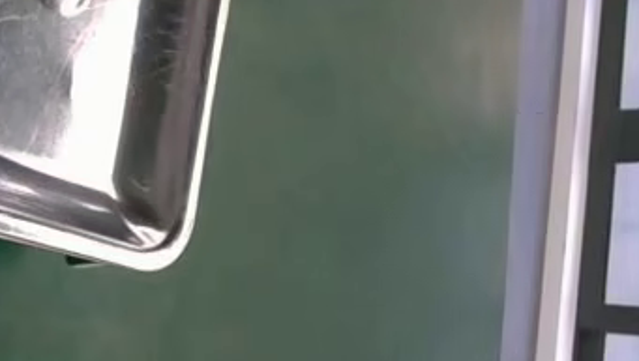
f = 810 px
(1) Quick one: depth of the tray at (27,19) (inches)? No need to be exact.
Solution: I'd say 9 in.
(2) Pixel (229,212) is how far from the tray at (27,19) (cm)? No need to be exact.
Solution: About 20 cm apart.
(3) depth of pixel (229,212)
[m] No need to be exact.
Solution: I'd estimate 0.42 m.
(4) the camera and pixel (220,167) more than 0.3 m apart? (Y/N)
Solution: Y
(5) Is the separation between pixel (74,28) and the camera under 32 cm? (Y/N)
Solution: Y
